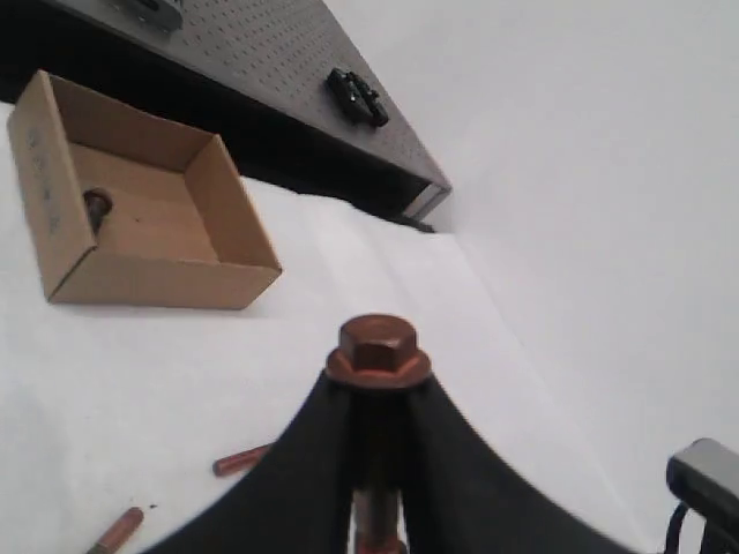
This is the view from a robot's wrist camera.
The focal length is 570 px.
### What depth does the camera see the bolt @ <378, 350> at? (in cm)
10.4 centimeters

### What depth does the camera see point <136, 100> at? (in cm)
52.1 centimeters

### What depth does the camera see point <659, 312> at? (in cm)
74.9 centimeters

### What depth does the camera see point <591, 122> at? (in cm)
83.2 centimeters

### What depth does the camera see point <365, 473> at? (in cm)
10.9 centimeters

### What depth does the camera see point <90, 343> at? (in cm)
32.7 centimeters

